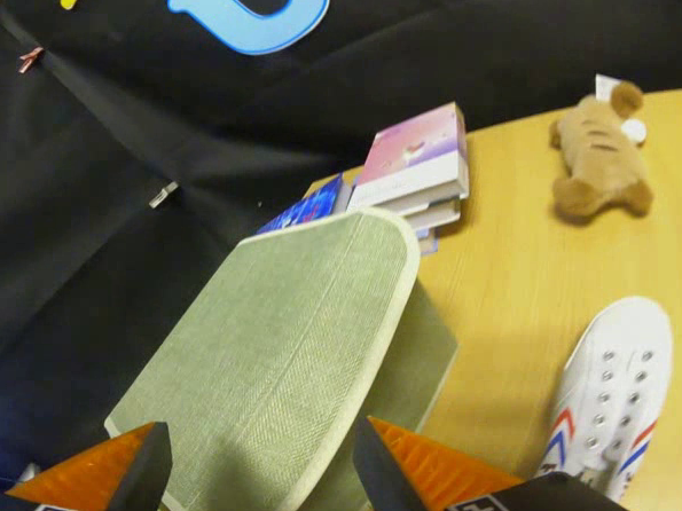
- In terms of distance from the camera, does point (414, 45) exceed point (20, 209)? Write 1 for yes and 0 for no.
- 0
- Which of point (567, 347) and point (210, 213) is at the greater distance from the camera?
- point (210, 213)
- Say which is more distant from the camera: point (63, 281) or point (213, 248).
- point (213, 248)
